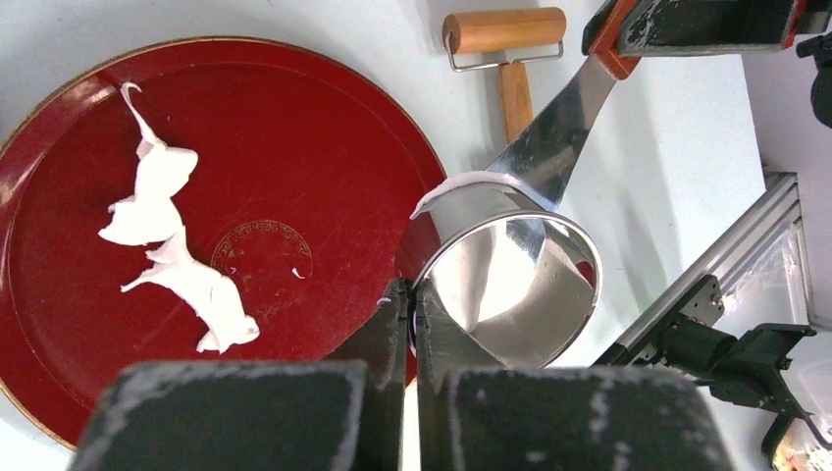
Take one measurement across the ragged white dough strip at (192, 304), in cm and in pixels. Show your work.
Actual span ≈ 8.3 cm
Endpoints: (147, 252), (229, 345)
Span in pixels = √((229 − 147)² + (345 − 252)²) = 124 px
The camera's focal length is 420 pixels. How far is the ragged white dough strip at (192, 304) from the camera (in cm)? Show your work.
Distance = focal length × actual span / span in pixels = 420 × 8.3 / 124 = 28.1 cm
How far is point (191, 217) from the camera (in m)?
0.280
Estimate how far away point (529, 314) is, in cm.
16.6
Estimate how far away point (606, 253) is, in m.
0.464
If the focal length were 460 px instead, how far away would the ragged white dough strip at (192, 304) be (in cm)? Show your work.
Distance = focal length × actual span / span in pixels = 460 × 8.3 / 124 = 30.8 cm
